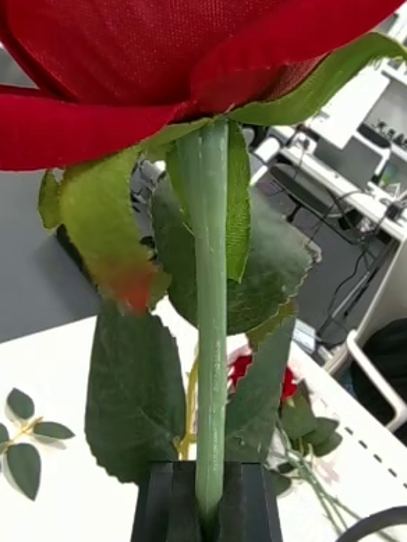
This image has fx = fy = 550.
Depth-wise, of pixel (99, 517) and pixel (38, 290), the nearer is pixel (99, 517).
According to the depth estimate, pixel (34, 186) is 2.627 m from the camera.
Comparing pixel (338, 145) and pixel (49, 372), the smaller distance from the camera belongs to pixel (49, 372).
